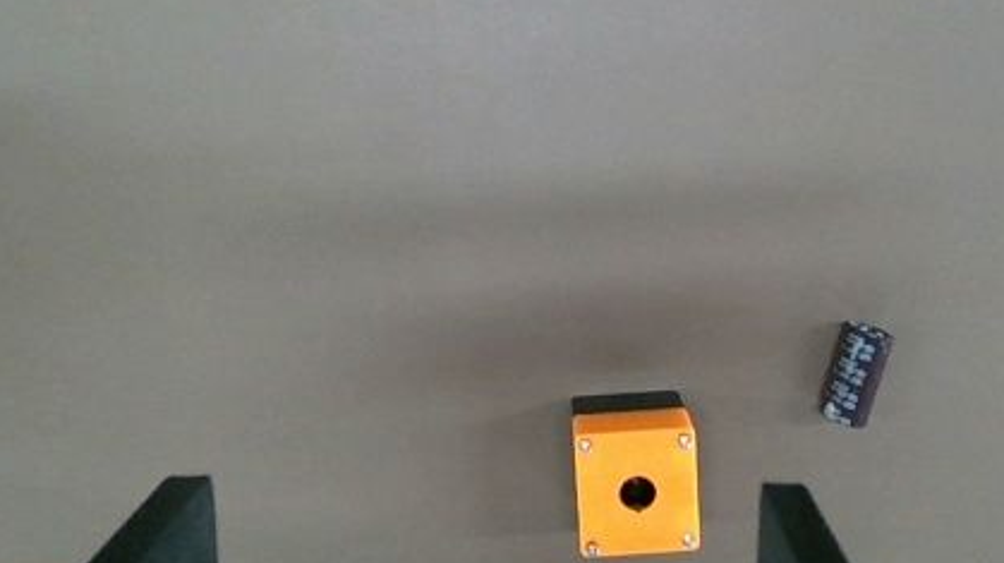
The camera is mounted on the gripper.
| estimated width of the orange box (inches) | 3 |
